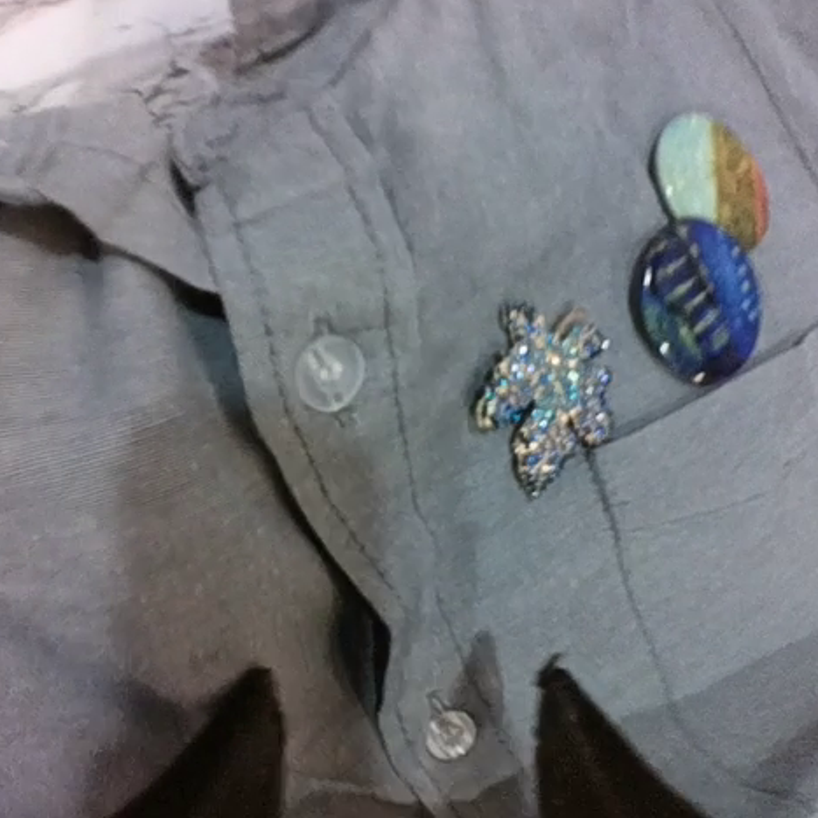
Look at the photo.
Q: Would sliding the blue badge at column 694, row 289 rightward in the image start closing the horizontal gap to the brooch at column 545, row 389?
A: no
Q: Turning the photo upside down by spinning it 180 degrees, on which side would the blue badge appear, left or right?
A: left
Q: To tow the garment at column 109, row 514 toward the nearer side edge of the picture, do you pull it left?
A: yes
